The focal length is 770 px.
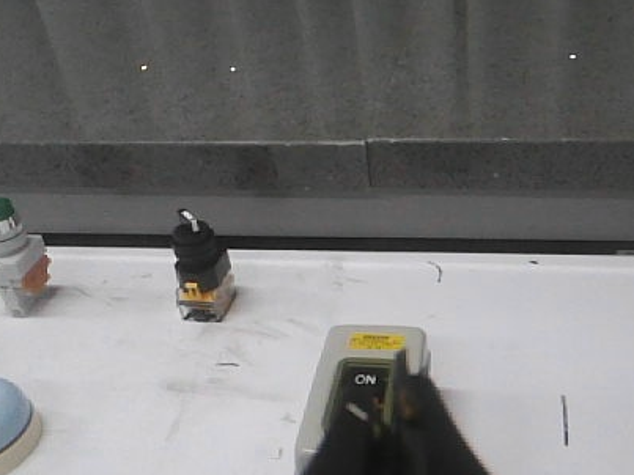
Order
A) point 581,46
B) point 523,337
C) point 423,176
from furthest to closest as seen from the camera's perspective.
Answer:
point 581,46, point 423,176, point 523,337

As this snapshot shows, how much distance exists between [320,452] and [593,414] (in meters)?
0.37

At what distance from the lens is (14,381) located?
0.50 meters

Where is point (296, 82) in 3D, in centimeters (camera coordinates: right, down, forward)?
(-1.7, -12.7, 63.8)

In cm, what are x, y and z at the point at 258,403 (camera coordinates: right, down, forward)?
(-3.4, 9.7, 46.0)

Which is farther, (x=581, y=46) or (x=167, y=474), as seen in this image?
(x=581, y=46)

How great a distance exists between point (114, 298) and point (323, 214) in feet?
0.53

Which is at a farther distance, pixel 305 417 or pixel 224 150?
pixel 224 150

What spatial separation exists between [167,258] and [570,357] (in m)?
0.31

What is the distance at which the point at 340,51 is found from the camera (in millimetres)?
692

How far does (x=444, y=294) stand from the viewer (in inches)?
20.74

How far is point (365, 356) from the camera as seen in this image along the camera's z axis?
40.5 centimetres

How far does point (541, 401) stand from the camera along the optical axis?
0.43m

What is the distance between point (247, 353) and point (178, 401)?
54 mm

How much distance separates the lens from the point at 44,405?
1.581 ft

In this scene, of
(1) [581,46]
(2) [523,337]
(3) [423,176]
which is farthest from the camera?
(1) [581,46]

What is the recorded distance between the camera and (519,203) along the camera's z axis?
1.777 ft

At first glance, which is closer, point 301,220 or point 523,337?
point 523,337

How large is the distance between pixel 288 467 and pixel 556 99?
0.32 m

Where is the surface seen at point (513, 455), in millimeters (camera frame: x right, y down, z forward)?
(104, 115, 406)

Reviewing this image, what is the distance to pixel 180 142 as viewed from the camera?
0.56m

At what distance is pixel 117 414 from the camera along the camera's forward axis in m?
0.47

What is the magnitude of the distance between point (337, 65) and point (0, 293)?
317 mm
